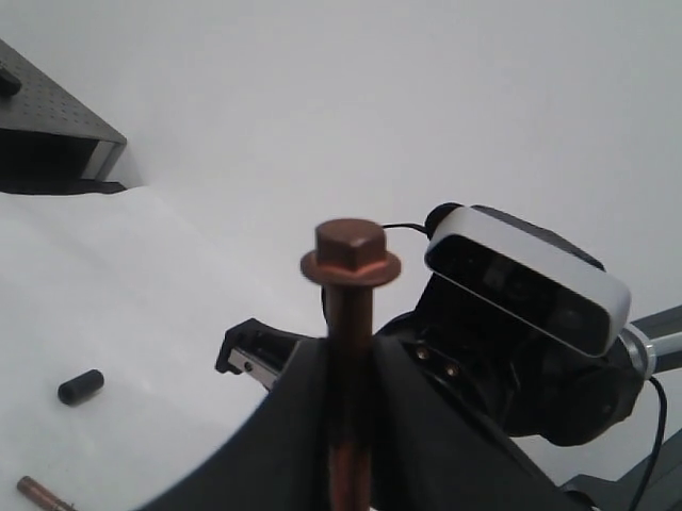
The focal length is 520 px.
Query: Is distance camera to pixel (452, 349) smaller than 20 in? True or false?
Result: true
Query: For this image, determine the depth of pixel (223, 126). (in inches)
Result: 32.5 in
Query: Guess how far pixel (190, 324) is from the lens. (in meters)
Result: 0.616 m
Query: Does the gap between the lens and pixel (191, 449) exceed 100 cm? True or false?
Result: false
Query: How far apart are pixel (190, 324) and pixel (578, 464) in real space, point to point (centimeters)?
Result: 57.1 cm
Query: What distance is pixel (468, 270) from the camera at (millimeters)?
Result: 209 mm
